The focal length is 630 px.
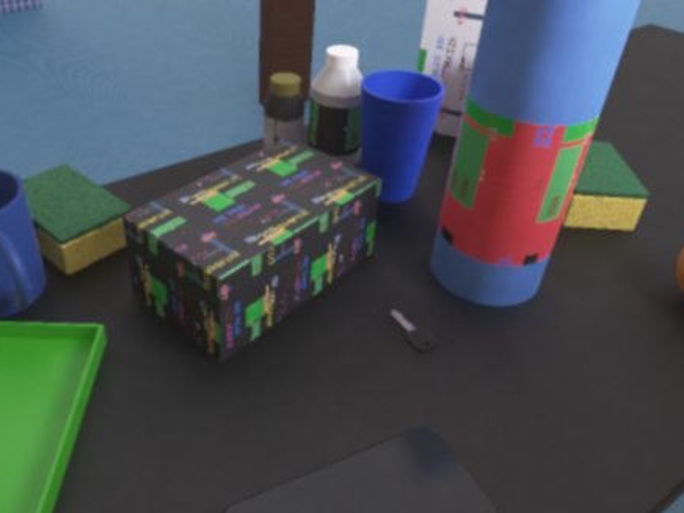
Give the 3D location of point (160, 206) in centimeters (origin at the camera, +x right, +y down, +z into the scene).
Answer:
(-13.4, -3.7, 45.1)

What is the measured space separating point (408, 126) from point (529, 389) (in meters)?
0.245

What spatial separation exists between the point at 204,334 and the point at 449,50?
0.432 meters

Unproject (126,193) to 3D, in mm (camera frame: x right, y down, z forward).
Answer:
(-212, -61, 597)

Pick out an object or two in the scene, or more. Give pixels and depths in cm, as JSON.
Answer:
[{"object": "box", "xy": [460, 8], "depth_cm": 66.4}, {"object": "sponge", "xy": [604, 192], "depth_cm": 59.1}, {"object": "cup", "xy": [397, 127], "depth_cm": 56.6}, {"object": "bottle", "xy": [538, 87], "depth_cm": 40.7}]

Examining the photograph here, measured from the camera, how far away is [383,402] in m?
0.427

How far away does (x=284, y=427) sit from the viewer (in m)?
0.402

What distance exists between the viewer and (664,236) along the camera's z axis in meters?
0.616

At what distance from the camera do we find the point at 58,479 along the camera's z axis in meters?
0.348

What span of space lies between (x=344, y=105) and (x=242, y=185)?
7.39 inches

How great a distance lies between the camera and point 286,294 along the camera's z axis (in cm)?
46.8

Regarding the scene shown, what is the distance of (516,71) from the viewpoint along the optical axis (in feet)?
1.338

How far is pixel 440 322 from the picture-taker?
494mm

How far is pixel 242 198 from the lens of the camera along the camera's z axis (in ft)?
1.536
